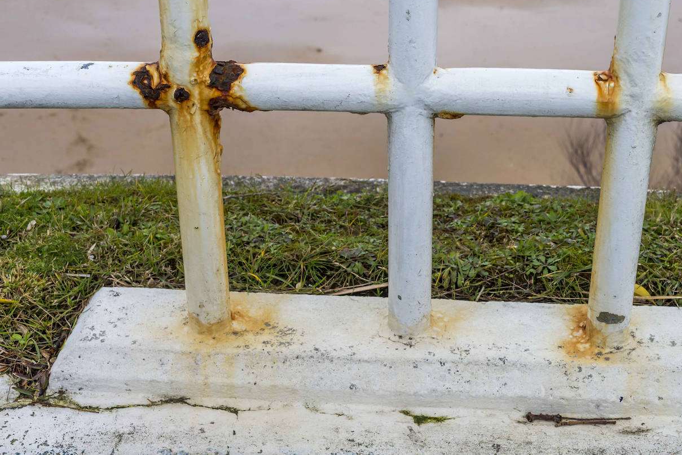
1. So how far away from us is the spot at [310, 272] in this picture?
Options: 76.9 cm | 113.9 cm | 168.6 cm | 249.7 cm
113.9 cm
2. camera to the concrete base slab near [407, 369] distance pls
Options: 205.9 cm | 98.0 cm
98.0 cm
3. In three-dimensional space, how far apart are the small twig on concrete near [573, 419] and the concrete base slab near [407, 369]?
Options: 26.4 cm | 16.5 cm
16.5 cm
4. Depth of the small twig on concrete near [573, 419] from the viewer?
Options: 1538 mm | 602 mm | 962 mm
962 mm
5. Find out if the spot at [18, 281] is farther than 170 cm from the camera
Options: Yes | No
No
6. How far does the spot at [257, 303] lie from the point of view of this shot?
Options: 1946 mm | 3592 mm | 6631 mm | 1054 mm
1054 mm
